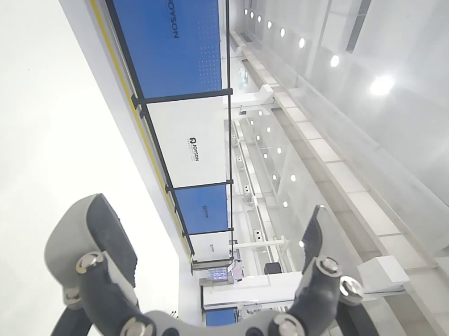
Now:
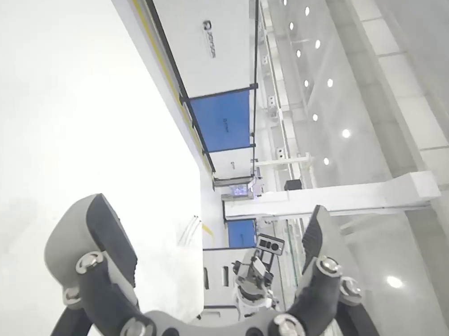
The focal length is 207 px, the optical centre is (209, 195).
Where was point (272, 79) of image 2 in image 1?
[245, 173]
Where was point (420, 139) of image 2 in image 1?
[375, 226]
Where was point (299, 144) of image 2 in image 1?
[274, 227]
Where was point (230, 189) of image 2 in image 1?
[209, 272]
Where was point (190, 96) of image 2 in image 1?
[175, 186]
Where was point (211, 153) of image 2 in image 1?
[191, 236]
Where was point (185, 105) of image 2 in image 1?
[170, 193]
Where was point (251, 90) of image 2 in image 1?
[228, 184]
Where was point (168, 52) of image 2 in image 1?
[158, 153]
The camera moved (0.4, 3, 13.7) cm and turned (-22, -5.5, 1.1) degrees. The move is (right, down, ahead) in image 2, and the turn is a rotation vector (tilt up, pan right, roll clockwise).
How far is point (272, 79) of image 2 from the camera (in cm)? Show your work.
In image 1: (245, 173)
Lens distortion: small
Without the rotation = (245, 173) rotated by (22, 5.5, -1.1) degrees = (271, 82)
Parallax in y = 82 - 79 = 3 px, too small to triangulate
Depth ≈ 549.8 cm
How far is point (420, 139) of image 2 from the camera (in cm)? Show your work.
In image 1: (375, 226)
Lens distortion: too large to triangulate
Depth ≈ 248.4 cm
